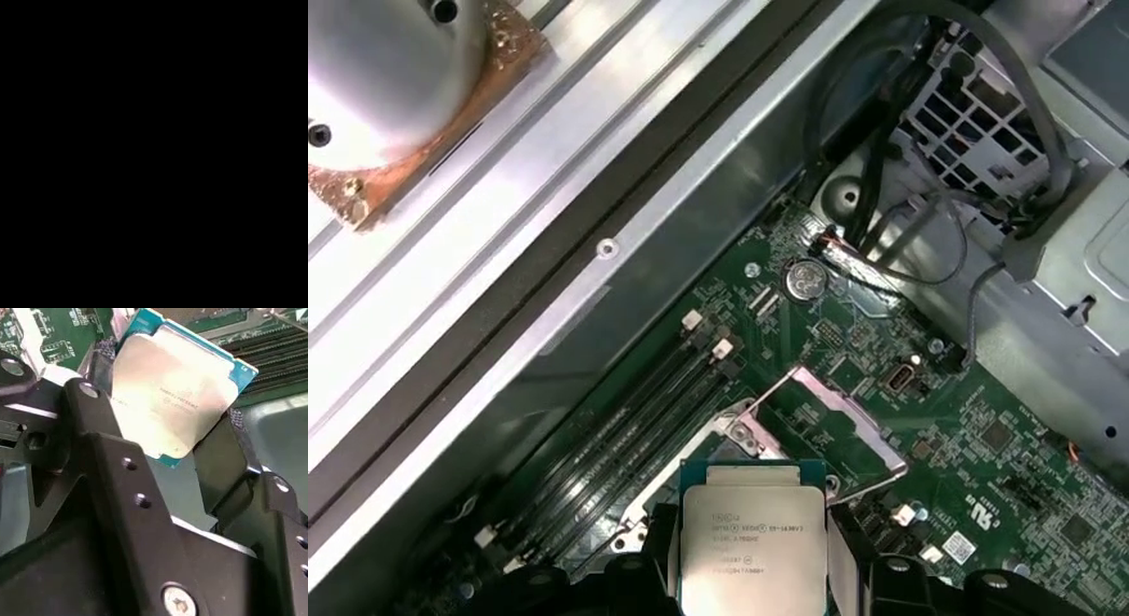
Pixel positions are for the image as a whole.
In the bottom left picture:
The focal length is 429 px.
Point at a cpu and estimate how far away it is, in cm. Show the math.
Position in the image: (179, 396)
Endpoints: (113, 361), (217, 420)
Size in pixels = √((217 - 113)² + (420 - 361)²) = 120 px
True size ≈ 4.4 cm
Distance = focal length · true size / size in pixels = 429 · 4.4 / 120 = 15.7 cm
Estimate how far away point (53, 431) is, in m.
0.11
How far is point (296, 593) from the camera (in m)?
0.08
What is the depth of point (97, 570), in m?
0.07
